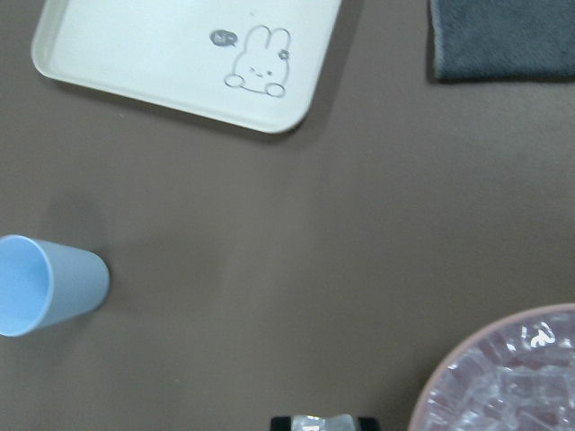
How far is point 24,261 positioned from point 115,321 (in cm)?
9.4

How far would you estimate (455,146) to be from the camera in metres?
0.338

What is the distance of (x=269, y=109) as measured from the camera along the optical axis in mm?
376

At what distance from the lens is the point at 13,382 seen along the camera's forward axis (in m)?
0.409

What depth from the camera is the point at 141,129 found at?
407mm

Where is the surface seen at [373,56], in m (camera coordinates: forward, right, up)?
(0.362, 0.074, 0.138)

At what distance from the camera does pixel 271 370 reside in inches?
13.87

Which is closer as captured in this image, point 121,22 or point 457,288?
point 457,288

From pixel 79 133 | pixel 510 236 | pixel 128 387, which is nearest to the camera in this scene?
pixel 510 236

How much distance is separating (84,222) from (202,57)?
0.199m

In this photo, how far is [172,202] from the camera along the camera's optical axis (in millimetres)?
390

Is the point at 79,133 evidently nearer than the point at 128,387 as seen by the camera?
No

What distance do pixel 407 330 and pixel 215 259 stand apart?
6.88 inches

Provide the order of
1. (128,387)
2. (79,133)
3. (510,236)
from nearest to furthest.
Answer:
(510,236)
(128,387)
(79,133)

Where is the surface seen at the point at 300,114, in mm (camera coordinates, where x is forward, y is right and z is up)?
(361, 10, 87)

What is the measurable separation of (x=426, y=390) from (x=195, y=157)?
0.897 ft

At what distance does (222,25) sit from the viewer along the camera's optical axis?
0.397 meters

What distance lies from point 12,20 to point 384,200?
45.4cm

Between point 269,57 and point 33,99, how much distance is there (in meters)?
0.262

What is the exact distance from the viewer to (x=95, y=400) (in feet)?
1.269

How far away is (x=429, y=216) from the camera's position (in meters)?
0.337

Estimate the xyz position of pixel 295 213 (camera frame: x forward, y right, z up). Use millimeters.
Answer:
(362, 6, 1)
